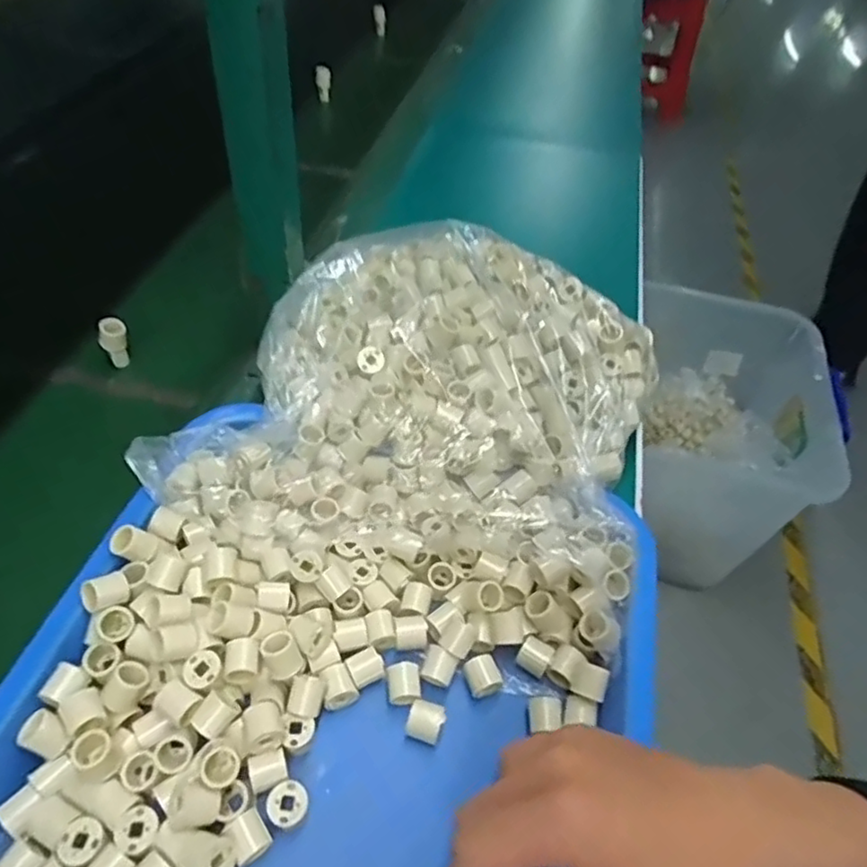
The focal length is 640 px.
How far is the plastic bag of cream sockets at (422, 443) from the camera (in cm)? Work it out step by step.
Edge pixels: (125, 453), (625, 453)
Real size ≈ 37.1 cm
Size in pixels = 625 − 125 = 500 px
Depth = focal length × real size / size in pixels = 640 × 37.1 / 500 = 47.5 cm
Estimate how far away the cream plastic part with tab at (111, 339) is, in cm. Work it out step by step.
Edge pixels: (110, 316), (115, 368)
Real size ≈ 4.4 cm
Size in pixels = √((115 − 110)² + (368 − 316)²) = 52 px
Depth = focal length × real size / size in pixels = 640 × 4.4 / 52 = 54.2 cm
